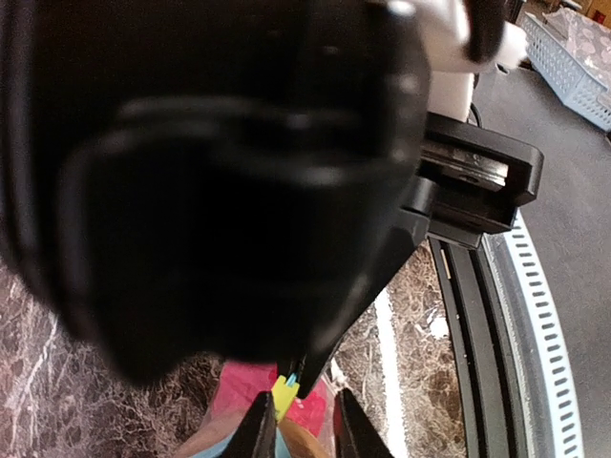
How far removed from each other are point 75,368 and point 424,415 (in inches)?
10.59

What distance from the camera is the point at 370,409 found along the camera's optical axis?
0.202m

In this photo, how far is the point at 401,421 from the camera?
0.197 m

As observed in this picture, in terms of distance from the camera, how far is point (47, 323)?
0.220 meters

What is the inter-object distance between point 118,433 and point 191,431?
0.057 metres

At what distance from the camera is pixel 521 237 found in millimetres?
286

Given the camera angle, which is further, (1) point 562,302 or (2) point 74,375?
(1) point 562,302

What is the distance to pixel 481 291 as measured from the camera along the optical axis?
0.258 m

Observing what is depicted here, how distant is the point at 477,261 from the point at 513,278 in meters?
0.041

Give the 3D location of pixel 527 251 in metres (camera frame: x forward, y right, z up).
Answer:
(0.276, 0.234, -0.021)

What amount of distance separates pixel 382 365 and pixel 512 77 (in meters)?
0.595

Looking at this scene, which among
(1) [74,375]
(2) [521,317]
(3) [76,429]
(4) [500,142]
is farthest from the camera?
(2) [521,317]

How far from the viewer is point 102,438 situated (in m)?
0.177

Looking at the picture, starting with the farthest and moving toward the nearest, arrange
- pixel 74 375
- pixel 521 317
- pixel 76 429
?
pixel 521 317 → pixel 74 375 → pixel 76 429

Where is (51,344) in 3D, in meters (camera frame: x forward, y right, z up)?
(0.210, -0.208, -0.097)

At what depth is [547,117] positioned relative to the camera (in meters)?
0.424

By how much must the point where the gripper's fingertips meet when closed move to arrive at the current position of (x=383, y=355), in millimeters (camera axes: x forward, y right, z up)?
(133, 61, -39)

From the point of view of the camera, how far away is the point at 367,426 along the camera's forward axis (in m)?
0.069

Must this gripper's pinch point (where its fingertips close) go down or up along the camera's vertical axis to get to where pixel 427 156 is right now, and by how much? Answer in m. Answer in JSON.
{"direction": "up", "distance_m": 0.074}

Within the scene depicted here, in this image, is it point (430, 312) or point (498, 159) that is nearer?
point (498, 159)

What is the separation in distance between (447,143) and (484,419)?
0.749 feet

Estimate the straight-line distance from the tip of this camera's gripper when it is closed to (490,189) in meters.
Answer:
0.085

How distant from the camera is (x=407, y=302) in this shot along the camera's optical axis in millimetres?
248

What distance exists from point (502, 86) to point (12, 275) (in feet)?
2.456

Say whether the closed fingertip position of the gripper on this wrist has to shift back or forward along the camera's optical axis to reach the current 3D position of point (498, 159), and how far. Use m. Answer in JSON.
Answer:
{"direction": "back", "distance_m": 0.018}

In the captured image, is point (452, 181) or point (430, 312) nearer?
point (452, 181)

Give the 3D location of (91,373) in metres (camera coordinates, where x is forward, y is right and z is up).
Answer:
(0.203, -0.160, -0.111)
